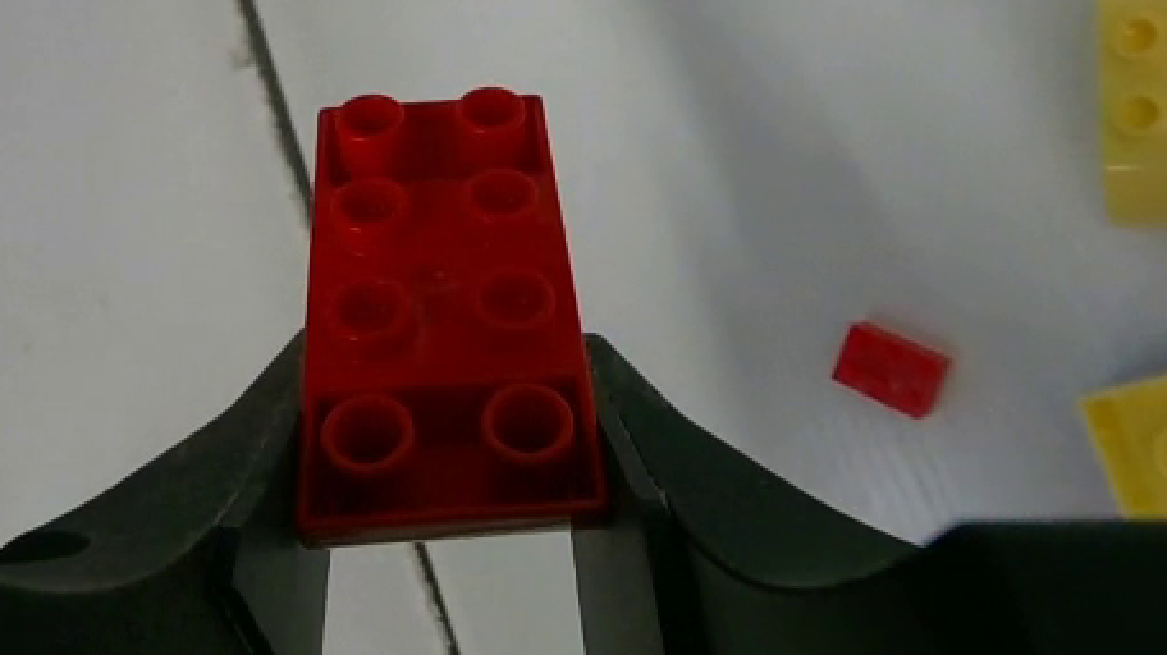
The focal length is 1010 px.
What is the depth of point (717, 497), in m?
0.087
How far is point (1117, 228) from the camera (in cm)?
22.6
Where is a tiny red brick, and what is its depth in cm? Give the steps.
Pixel: (881, 367)
Edges: (877, 400), (904, 339)
Apparent span = sqrt((904 - 877)^2 + (400 - 339)^2) = 67 px
Physical span: about 1.7 cm
Distance = focal length * physical span / apparent span = 1010 * 1.7 / 67 = 25.6 cm
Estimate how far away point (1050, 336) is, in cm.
23.4
